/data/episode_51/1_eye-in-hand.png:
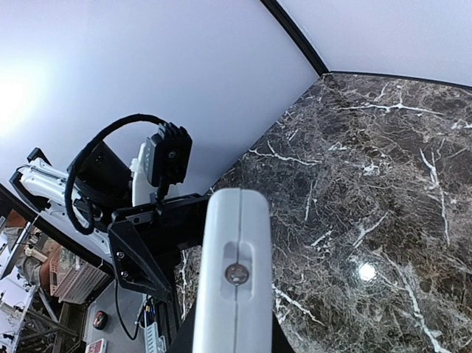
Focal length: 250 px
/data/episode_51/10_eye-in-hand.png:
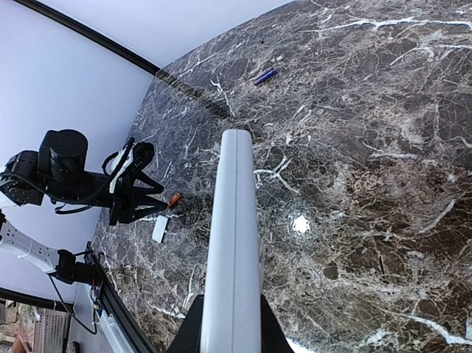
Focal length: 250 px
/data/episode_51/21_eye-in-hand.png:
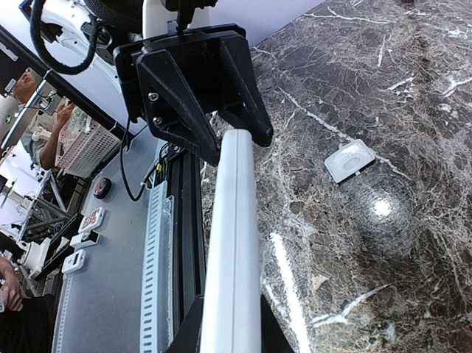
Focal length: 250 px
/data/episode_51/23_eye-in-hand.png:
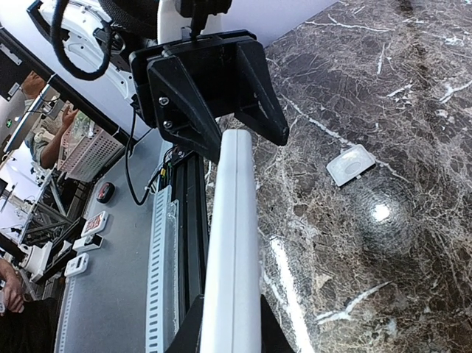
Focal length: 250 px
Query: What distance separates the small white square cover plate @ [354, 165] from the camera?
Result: It's roughly 24.9 cm from the lens.
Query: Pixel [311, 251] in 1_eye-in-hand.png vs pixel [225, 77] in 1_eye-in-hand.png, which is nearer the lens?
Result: Pixel [311, 251] in 1_eye-in-hand.png, it seems.
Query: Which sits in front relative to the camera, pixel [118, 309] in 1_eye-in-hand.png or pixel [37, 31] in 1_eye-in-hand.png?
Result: I'd say pixel [37, 31] in 1_eye-in-hand.png.
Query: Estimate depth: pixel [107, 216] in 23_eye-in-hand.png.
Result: Close to 60.0 cm.
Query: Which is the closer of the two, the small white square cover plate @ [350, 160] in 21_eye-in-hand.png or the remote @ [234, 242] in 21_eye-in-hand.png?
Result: Going with the remote.
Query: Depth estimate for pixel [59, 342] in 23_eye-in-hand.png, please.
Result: About 42.9 cm from the camera.
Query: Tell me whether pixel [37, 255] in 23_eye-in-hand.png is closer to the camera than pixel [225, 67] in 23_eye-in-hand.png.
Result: no
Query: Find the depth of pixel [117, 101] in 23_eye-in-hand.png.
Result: It's about 70.0 cm away.
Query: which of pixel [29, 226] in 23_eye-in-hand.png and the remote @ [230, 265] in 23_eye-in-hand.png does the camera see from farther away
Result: Pixel [29, 226] in 23_eye-in-hand.png, I'd say.
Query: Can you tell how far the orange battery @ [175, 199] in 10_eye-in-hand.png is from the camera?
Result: I'd estimate 44.9 cm.
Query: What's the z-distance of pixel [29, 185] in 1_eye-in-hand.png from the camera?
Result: 37.4 cm or so.
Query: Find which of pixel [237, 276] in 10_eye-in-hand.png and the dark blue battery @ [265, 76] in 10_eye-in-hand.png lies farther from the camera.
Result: The dark blue battery @ [265, 76] in 10_eye-in-hand.png is more distant.
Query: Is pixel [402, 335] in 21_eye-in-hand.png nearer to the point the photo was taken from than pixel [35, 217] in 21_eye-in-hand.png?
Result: yes
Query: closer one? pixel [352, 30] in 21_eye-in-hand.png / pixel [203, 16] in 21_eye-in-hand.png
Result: Pixel [203, 16] in 21_eye-in-hand.png is the nearer one.
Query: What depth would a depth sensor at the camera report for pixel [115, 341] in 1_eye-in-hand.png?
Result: Roughly 54.9 cm from the viewpoint.
